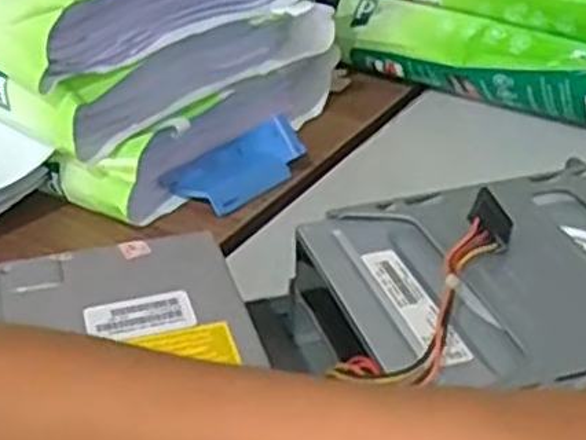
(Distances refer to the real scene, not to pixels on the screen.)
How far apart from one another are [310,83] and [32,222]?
0.264 meters

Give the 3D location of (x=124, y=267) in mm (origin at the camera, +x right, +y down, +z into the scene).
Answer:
(-76, 21, 400)

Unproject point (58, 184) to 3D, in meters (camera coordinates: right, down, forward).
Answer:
(-0.165, -0.025, 0.619)

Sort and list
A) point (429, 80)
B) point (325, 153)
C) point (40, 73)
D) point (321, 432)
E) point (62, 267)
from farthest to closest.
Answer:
point (429, 80), point (325, 153), point (40, 73), point (62, 267), point (321, 432)

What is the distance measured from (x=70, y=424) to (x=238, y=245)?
1.168 ft

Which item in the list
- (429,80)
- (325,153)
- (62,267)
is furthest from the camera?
(429,80)

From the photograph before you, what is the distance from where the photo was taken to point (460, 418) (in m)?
0.216

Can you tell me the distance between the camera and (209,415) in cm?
21.8

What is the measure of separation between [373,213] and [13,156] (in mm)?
261

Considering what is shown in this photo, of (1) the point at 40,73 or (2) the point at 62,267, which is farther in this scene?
(1) the point at 40,73

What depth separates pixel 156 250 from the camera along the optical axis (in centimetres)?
40.7

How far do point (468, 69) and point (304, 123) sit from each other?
138 millimetres

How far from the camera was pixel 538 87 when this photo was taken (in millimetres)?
697

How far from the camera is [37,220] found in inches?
23.51

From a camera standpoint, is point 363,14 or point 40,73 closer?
point 40,73

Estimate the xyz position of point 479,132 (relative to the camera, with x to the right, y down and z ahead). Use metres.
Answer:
(0.147, -0.069, 0.710)

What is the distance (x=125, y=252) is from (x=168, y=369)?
0.595ft

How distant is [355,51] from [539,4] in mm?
164

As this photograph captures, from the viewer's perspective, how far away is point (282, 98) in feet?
2.399

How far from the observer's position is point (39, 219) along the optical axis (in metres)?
0.597

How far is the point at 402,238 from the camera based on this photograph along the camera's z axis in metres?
0.435

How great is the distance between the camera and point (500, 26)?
73.3cm

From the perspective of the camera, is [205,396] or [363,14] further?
[363,14]
